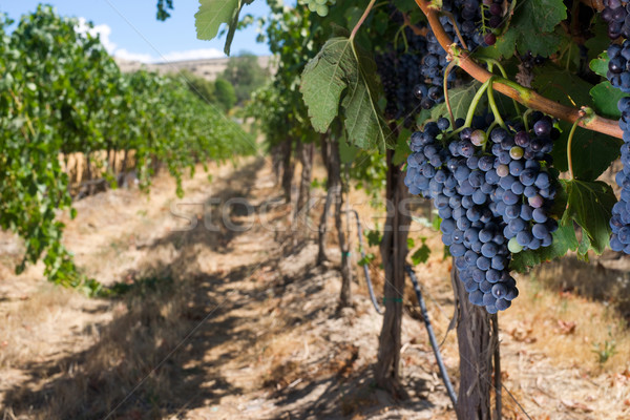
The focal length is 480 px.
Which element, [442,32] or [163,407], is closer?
[442,32]

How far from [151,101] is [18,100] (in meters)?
7.53

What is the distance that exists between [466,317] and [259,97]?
14.7 m

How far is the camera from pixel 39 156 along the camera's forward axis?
20.6 ft

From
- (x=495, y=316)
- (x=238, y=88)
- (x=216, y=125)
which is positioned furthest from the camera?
(x=238, y=88)

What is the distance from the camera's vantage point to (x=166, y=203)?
13789mm

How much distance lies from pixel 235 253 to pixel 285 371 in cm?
512

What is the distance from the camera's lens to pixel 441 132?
98 centimetres

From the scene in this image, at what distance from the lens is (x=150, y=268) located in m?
7.79

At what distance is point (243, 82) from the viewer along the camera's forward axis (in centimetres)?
4212

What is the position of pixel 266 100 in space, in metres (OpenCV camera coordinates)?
(-1.49, -3.34, 14.70)

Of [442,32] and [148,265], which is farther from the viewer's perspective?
[148,265]

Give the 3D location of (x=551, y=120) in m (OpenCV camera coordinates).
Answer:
(0.45, -0.17, 0.92)

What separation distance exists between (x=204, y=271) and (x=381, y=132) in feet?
23.2

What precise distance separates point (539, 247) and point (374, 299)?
4.10 metres

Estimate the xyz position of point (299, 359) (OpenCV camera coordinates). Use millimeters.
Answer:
(-144, 1415, 4562)

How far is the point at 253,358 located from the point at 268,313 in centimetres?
125

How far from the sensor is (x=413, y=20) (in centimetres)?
178

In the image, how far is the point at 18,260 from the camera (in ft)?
24.1

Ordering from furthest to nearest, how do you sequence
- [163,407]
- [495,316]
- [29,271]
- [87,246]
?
[87,246] → [29,271] → [163,407] → [495,316]

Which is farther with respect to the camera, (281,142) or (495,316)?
(281,142)

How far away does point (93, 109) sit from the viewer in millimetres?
10688

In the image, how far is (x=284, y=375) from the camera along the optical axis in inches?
171
